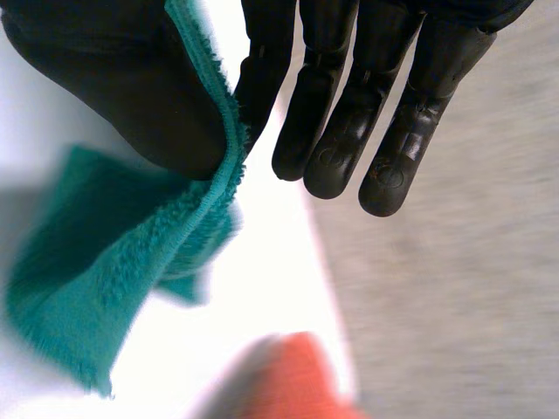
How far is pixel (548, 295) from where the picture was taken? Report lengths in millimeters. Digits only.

514

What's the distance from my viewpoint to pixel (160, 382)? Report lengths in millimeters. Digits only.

286

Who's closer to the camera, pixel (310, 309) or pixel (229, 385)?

pixel (229, 385)

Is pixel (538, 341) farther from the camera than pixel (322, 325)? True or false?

false

